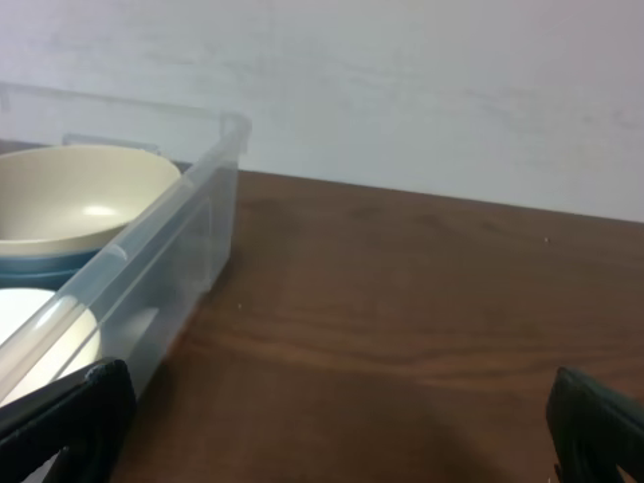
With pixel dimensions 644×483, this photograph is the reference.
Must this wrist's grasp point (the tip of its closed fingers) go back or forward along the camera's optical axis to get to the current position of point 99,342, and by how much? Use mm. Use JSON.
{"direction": "forward", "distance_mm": 100}

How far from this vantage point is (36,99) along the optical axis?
391mm

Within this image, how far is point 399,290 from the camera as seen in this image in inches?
16.23

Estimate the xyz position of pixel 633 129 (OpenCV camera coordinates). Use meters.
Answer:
(0.400, -0.144, 0.541)

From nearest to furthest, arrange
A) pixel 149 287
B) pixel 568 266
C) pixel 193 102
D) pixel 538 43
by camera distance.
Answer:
pixel 149 287
pixel 568 266
pixel 538 43
pixel 193 102

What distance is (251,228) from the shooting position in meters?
0.487

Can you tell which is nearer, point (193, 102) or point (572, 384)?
point (572, 384)

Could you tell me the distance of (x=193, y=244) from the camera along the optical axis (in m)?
0.310

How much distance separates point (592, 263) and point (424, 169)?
0.785 feet

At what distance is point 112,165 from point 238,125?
4.57 inches

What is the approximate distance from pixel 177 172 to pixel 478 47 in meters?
0.393

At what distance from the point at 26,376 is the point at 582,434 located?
0.157 metres

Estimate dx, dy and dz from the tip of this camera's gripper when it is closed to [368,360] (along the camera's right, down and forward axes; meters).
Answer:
(0.033, 0.056, 0.237)

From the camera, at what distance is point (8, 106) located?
1.284ft

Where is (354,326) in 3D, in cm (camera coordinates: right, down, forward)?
(2.8, 7.1, 36.4)

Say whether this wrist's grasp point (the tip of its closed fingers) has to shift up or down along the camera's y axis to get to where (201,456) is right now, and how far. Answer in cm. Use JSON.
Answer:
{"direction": "down", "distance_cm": 9.2}

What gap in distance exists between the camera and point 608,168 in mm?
569

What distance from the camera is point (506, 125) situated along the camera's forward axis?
0.560 meters

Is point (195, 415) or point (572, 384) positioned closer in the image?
point (572, 384)

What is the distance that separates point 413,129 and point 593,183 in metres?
0.258

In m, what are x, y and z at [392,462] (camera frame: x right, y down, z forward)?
(0.043, 0.134, 0.262)

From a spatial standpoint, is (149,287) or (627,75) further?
(627,75)

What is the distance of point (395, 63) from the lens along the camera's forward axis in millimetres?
541

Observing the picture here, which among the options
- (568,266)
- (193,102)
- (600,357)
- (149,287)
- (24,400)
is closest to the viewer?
(24,400)

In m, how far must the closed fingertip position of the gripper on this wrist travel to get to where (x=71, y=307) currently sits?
0.118

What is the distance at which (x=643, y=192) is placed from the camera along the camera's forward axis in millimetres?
578

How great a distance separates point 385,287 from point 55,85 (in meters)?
0.551
